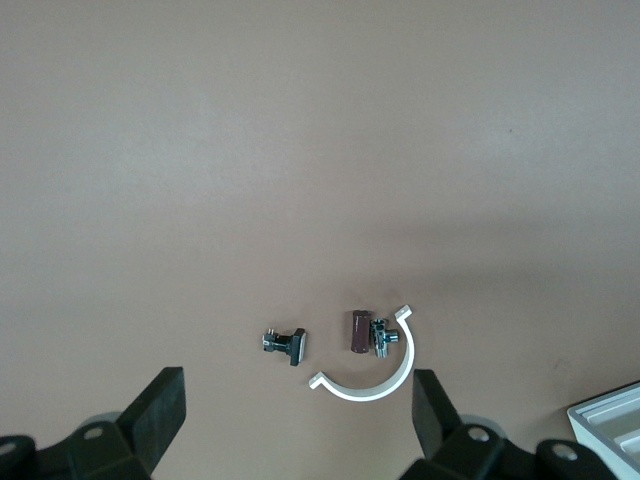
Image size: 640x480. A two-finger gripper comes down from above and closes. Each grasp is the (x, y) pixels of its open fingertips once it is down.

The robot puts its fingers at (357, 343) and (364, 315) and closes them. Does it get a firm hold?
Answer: No

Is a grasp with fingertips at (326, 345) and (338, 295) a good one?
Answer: No

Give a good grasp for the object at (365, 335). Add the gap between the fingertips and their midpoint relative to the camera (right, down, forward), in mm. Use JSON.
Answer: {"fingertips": [[359, 355], [374, 306]], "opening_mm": 83, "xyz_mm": [69, 136, 610]}

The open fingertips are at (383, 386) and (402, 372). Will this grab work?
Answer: No

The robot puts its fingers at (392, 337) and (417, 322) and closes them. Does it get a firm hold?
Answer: Yes

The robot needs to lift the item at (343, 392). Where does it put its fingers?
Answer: [[381, 371], [400, 391]]

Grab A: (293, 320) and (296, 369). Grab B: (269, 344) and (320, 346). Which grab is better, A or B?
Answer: A

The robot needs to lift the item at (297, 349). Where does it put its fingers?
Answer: [[287, 370], [289, 318]]

